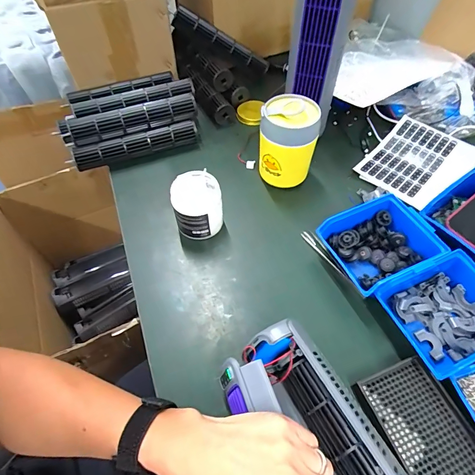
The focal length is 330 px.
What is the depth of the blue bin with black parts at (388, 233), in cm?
46.2
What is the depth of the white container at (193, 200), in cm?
50.5
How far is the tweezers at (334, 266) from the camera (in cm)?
48.8
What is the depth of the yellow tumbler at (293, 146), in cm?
54.6
